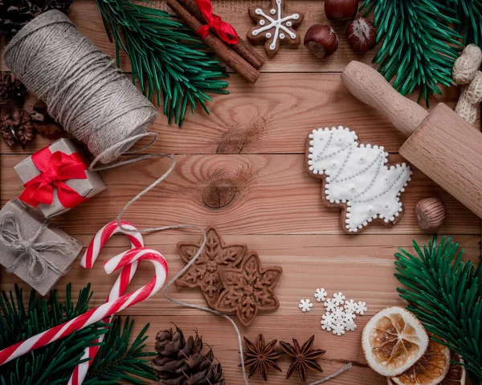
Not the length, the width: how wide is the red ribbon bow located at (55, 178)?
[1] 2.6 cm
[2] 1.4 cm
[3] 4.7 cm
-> 3
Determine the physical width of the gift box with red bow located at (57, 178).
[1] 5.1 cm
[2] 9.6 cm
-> 1
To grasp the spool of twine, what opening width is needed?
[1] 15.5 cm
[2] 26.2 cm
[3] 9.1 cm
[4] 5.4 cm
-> 4
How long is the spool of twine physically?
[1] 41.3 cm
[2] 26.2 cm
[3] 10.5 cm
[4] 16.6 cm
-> 3
